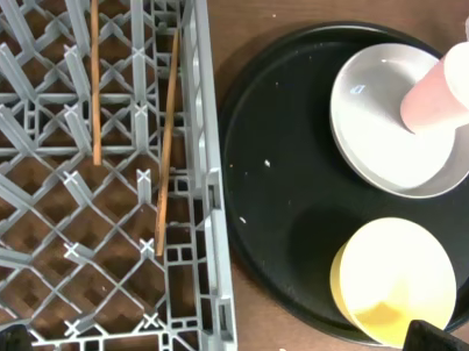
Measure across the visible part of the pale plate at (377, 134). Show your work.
Real size ≈ 18.5 cm
Edges: (354, 53), (444, 192)
Size in the image = √((444 - 354)² + (192 - 53)²) = 166 px
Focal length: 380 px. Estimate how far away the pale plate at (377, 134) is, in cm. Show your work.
Distance = focal length · real size / size in the image = 380 · 18.5 / 166 = 42.3 cm
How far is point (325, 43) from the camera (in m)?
0.446
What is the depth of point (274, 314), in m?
0.377
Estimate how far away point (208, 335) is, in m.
0.308
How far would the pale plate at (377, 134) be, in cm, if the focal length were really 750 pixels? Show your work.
Distance = focal length · real size / size in the image = 750 · 18.5 / 166 = 83.6 cm
